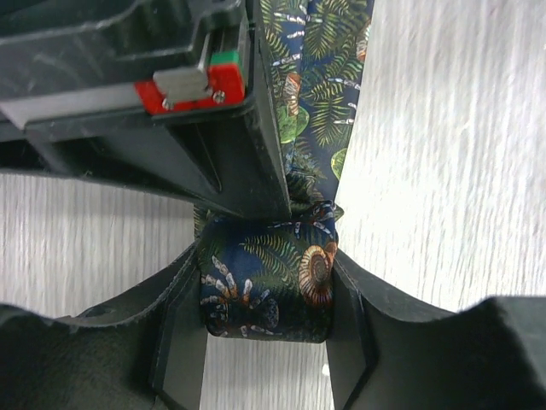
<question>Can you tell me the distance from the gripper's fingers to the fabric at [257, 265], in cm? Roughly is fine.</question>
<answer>4 centimeters</answer>
